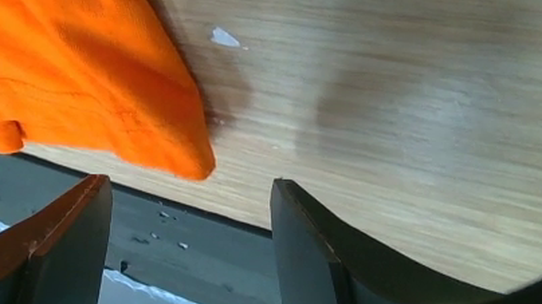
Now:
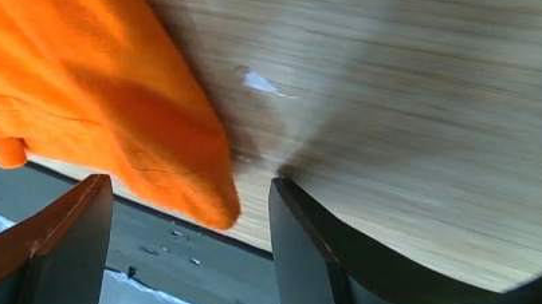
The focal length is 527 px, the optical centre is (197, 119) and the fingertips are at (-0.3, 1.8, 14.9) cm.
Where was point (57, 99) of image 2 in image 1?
[51, 75]
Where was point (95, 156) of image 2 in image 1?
[86, 128]
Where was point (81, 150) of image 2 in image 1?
[73, 126]
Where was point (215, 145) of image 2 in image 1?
[190, 101]
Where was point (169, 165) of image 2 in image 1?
[150, 119]
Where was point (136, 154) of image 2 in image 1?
[121, 116]
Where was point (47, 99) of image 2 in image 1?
[42, 75]
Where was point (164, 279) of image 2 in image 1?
[154, 270]
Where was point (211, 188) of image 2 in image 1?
[186, 138]
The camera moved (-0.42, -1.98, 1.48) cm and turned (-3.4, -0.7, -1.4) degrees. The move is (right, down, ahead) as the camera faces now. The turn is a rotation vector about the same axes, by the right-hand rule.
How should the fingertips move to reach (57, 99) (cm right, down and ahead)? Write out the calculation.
Same point in image 1: (51, 75)
Lens distortion: small
Corrected for the turn = (51, 75) rotated by (3.4, 0.7, 1.4) degrees = (58, 40)
Disparity in y = 40 − 99 = -59 px
Pixels from centre = 40 − 119 = -79 px
Depth = (focal length × move down − pixels from centre × move ahead) / disparity = (527 × (-1.98) − (-79) × 1.48) / (-59) = (-1043.46 − (-116.92)) / (-59) = -926.54 / (-59) = 15.7 cm
Right of the camera = (x − centre x) × depth / focal length = (57 − 197) × 15.7 / 527 = -4.2 cm
Down from the camera = (y − centre y) × depth / focal length = (99 − 119) × 15.7 / 527 = -0.6 cm
Offset = (right, down, depth) − fingertips = (-4.2, -0.6, 15.7) − (-0.3, 1.8, 14.9) = (-3.9, -2.4, 0.8) cm
Between the fingers? no
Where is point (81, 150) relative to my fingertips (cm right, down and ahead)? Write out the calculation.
Same point in image 1: (73, 126)
Lens distortion: small
Corrected for the turn = (73, 126) rotated by (3.4, 0.7, 1.4) degrees = (80, 92)
Disparity in y = 92 − 150 = -58 px
Pixels from centre = 92 − 119 = -27 px
Depth = (focal length × move down − pixels from centre × move ahead) / disparity = (527 × (-1.98) − (-27) × 1.48) / (-58) = (-1043.46 − (-39.96)) / (-58) = -1003.5 / (-58) = 17.3 cm
Right of the camera = (x − centre x) × depth / focal length = (81 − 197) × 17.3 / 527 = -3.8 cm
Down from the camera = (y − centre y) × depth / focal length = (150 − 119) × 17.3 / 527 = 1.0 cm
Offset = (right, down, depth) − fingertips = (-3.8, 1.0, 17.3) − (-0.3, 1.8, 14.9) = (-3.5, -0.8, 2.4) cm
Between the fingers? no
